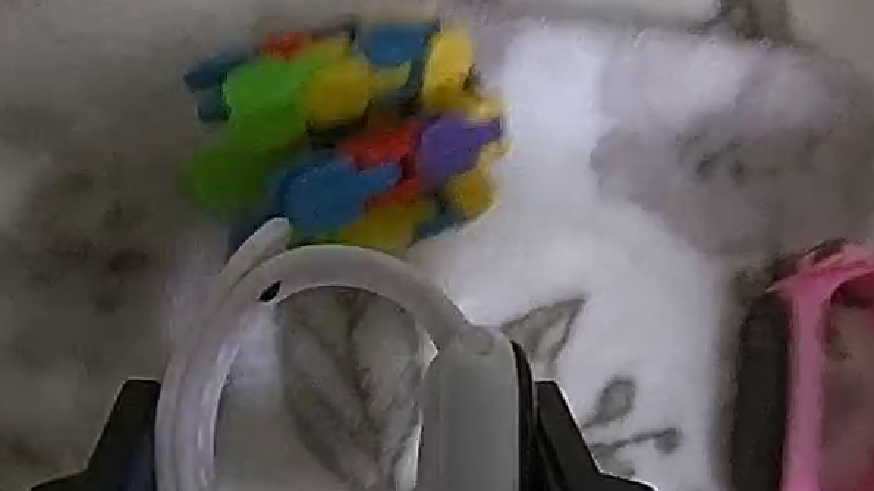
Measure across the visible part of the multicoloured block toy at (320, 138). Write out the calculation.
Physical span ≈ 4.5 cm
Endpoints: (207, 142), (503, 133)
Apparent span = sqrt((503 - 207)^2 + (142 - 133)^2) = 296 px
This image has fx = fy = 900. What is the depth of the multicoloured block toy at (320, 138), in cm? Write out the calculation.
Distance = focal length * physical span / apparent span = 900 * 4.5 / 296 = 13.7 cm
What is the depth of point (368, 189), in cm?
12.2
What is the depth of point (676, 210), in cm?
17.1
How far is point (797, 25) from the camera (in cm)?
19.2
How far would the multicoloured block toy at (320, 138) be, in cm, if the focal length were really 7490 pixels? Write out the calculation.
Distance = focal length * physical span / apparent span = 7490 * 4.5 / 296 = 113.9 cm
